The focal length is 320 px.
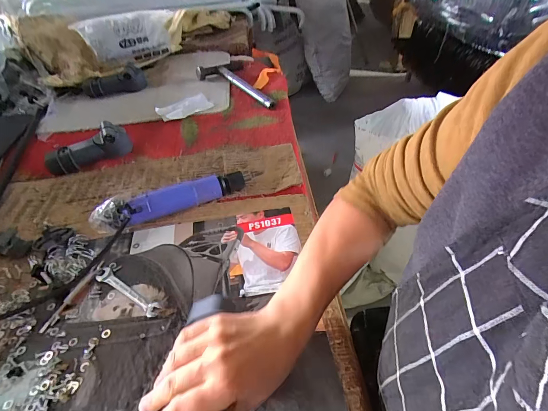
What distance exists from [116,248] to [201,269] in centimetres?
14.0

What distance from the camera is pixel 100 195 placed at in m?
0.575

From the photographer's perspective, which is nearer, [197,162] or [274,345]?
[274,345]

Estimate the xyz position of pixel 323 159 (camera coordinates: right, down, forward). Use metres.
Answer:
(0.312, -0.285, 1.989)

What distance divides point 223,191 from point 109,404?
1.066ft

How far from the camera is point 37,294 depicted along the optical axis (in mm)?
435

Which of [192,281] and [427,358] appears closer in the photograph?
[427,358]

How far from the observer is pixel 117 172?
623 mm

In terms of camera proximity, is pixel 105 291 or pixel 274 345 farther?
pixel 105 291

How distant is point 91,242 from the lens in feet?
1.593

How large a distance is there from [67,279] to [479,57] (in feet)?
6.839

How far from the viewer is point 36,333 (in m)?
0.392

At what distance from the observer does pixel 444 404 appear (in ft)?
0.628

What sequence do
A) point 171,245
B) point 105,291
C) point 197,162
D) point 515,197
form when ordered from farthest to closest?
point 197,162 → point 171,245 → point 105,291 → point 515,197

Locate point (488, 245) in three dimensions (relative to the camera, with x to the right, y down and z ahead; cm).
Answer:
(13.1, 2.4, 19.4)

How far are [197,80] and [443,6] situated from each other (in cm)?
209.4

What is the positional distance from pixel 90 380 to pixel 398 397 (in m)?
0.317

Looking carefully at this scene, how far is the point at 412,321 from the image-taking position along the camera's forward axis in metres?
0.238

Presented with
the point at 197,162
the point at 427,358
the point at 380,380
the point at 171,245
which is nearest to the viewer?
the point at 427,358

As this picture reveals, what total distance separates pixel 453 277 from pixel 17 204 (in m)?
0.693

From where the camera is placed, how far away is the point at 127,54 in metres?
0.890

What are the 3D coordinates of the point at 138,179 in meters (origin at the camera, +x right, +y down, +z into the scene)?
(-0.253, -0.048, 0.595)

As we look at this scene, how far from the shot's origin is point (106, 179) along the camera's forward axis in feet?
2.009
